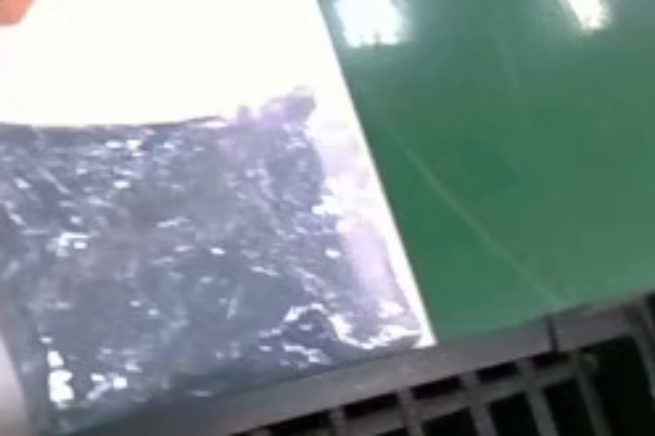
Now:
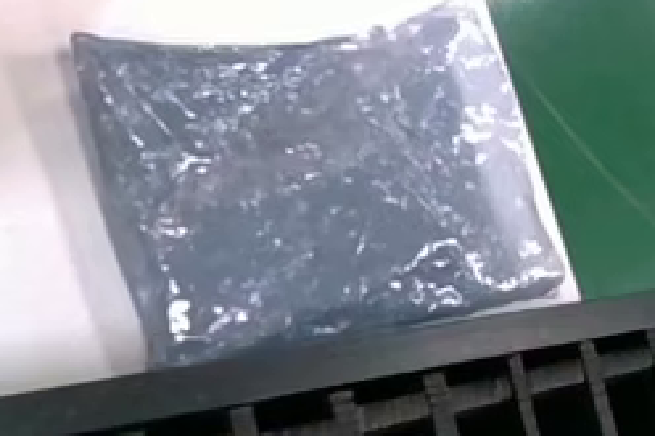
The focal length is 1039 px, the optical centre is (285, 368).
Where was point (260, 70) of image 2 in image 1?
[132, 147]
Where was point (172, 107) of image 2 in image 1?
[49, 185]
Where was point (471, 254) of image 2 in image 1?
[335, 317]
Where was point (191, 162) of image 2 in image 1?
[68, 238]
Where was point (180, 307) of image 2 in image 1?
[62, 377]
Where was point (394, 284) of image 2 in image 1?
[264, 347]
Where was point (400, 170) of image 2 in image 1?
[266, 240]
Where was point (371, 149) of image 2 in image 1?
[239, 221]
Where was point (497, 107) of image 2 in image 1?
[355, 179]
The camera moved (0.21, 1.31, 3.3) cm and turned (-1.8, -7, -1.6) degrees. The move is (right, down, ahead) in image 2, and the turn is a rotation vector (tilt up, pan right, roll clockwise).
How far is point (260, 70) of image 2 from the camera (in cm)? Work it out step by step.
Match in image 1: (132, 147)
Lens distortion: small
Corrected for the turn = (132, 147) rotated by (1.8, 7, 1.6) degrees = (266, 113)
Disparity in y = 113 - 70 = 43 px
Pixels from centre = 113 - 368 = -255 px
Depth = (focal length * move down - pixels from centre * move ahead) / disparity = (1039 * 1.31 - (-255) * 3.3) / 43 = (1361.09 - (-841.5)) / 43 = 2202.59 / 43 = 51.2 cm
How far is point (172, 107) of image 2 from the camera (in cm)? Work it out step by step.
Match in image 1: (49, 185)
Lens distortion: small
Corrected for the turn = (49, 185) rotated by (1.8, 7, 1.6) degrees = (184, 150)
Disparity in y = 150 - 107 = 43 px
Pixels from centre = 150 - 368 = -218 px
Depth = (focal length * move down - pixels from centre * move ahead) / disparity = (1039 * 1.31 - (-218) * 3.3) / 43 = (1361.09 - (-719.4)) / 43 = 2080.49 / 43 = 48.4 cm
